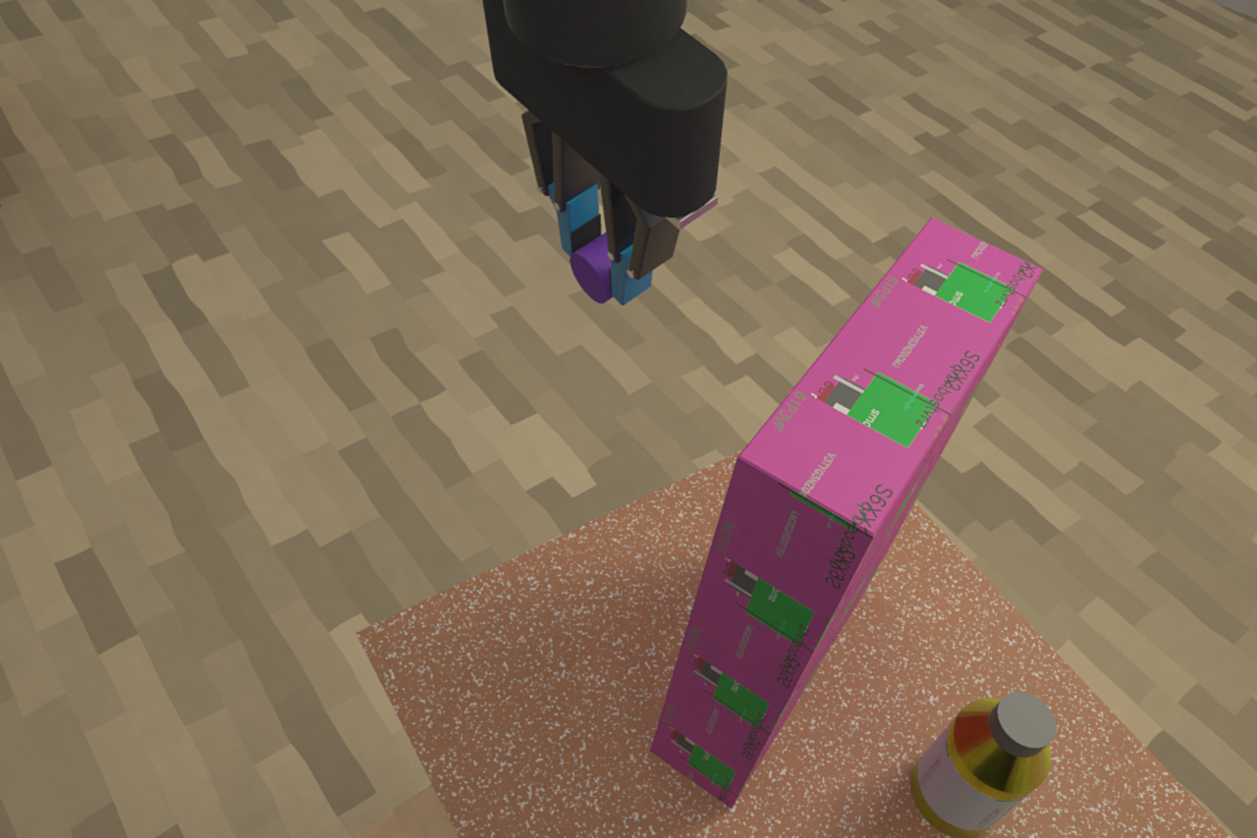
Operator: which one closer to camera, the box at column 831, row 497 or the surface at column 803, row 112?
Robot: box at column 831, row 497
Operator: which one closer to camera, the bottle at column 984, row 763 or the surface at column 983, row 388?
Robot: bottle at column 984, row 763
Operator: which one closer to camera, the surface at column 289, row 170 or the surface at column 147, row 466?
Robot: surface at column 147, row 466
